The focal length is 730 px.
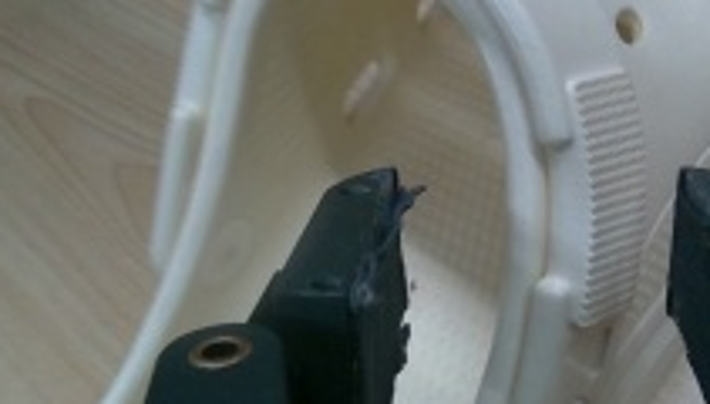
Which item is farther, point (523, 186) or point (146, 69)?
point (146, 69)

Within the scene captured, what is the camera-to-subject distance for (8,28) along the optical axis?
32.0 centimetres

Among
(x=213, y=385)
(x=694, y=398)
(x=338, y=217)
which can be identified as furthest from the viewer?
(x=694, y=398)

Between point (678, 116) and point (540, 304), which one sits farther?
point (678, 116)

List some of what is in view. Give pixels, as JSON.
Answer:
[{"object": "strap hinge", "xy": [604, 196]}]

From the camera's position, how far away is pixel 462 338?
0.603 ft

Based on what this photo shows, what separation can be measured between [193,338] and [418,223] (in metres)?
0.133

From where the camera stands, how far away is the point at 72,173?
0.266 metres

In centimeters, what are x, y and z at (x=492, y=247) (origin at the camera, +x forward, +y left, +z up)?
(19.2, -3.7, -1.2)

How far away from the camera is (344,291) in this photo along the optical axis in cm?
7.4

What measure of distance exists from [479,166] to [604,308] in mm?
116

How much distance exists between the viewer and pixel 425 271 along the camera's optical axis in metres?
0.196

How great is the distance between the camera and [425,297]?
0.633 feet

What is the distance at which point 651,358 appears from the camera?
5.90 inches

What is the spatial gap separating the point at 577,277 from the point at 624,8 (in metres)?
0.064

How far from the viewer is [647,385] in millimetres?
154

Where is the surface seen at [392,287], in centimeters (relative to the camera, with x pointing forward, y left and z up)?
(8.7, -0.5, -1.0)

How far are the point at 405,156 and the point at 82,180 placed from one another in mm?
114
